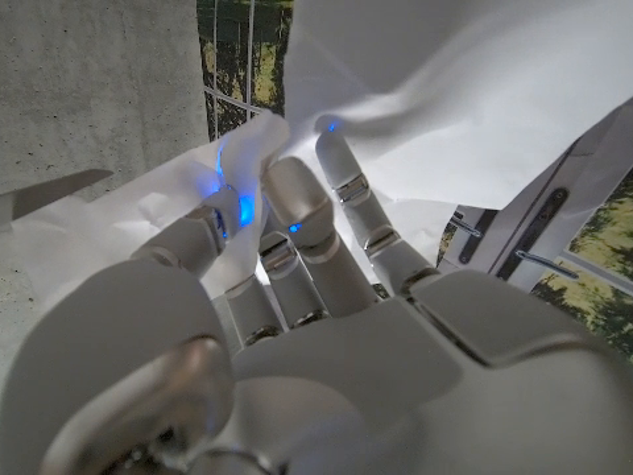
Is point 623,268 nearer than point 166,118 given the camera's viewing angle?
Yes

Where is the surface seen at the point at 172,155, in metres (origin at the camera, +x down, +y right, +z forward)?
(-0.227, -0.434, 0.827)

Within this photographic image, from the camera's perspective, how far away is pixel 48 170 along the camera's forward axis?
60.3cm

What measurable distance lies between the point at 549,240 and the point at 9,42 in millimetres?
923

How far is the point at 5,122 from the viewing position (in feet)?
1.71

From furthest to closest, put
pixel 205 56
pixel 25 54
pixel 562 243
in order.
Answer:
pixel 205 56
pixel 25 54
pixel 562 243

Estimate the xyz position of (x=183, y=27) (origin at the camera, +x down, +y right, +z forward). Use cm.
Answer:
(-49.8, -34.4, 72.3)

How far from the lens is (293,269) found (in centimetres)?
13.2

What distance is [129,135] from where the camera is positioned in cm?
71.5

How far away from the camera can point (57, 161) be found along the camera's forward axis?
0.61m

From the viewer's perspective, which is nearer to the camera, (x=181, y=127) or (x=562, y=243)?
(x=562, y=243)

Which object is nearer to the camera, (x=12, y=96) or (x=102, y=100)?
(x=12, y=96)

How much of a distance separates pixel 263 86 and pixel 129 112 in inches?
14.52

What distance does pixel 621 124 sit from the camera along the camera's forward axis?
32.3 cm

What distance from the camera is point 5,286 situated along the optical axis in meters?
0.62

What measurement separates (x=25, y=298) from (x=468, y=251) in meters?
0.99

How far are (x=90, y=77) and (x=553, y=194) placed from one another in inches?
33.77

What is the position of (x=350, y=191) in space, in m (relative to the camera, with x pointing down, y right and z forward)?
(-0.019, 0.014, 0.136)

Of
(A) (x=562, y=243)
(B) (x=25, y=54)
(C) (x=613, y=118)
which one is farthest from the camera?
(B) (x=25, y=54)

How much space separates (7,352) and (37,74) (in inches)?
26.05

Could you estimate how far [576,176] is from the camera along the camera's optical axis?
1.142 feet

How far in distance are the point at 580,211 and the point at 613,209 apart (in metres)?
0.02

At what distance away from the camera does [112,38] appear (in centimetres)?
61.5
